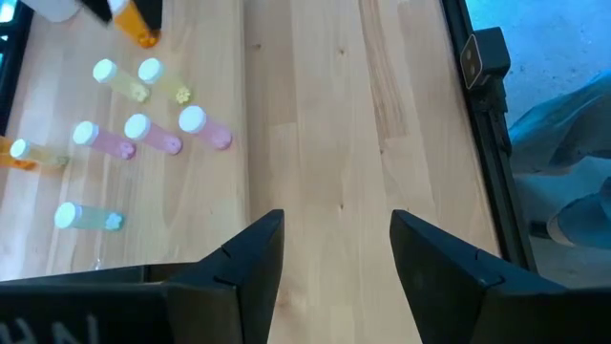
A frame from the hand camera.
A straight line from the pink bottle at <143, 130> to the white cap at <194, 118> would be fifty-nine millimetres long.
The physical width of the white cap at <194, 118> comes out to twenty-seven millimetres.
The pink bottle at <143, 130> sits three hundred ten millimetres from the camera.
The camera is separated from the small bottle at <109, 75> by three hundred forty-five millimetres.
